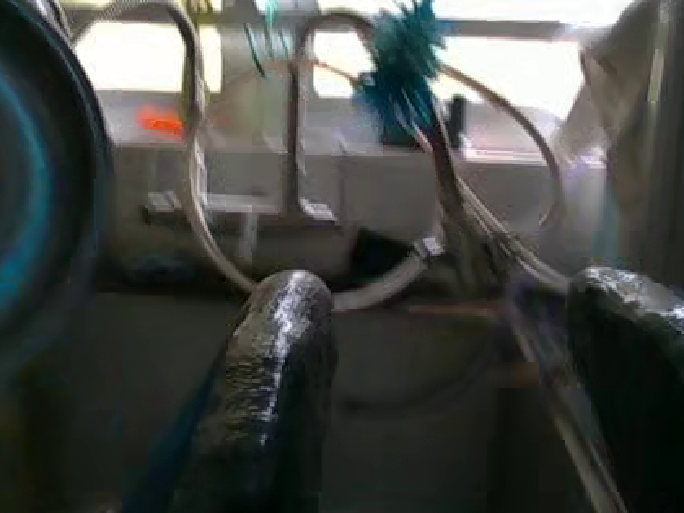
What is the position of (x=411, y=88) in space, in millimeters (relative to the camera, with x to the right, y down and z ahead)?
(47, -113, 437)

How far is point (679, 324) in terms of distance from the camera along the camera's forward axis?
0.072 meters

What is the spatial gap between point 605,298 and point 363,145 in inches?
21.55

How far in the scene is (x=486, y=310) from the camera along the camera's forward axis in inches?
22.85

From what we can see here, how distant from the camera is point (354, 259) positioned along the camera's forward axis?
63.7 centimetres

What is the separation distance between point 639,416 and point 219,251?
55.9cm

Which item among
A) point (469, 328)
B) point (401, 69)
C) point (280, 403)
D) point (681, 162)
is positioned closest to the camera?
point (280, 403)

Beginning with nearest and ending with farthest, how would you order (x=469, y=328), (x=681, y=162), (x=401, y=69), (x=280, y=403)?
(x=280, y=403), (x=681, y=162), (x=401, y=69), (x=469, y=328)

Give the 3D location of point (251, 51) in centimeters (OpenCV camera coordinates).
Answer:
(-8.9, -20.4, 65.5)

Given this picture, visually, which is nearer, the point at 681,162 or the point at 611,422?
the point at 611,422

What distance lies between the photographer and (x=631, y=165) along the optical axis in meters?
0.457

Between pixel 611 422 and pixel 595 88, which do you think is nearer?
pixel 611 422

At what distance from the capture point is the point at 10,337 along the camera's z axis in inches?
12.29

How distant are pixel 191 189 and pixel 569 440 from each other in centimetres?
40.4

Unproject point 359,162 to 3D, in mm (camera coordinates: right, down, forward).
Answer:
(17, -89, 617)

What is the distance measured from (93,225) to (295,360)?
280 mm

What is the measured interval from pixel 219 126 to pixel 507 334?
338 millimetres

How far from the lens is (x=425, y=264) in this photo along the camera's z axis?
0.608 meters

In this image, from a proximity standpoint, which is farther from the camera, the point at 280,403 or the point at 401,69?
the point at 401,69

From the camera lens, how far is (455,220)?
45.7 cm

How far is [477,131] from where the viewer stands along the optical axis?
606mm

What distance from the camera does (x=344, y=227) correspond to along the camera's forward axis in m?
0.631

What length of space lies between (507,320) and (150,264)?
339 mm
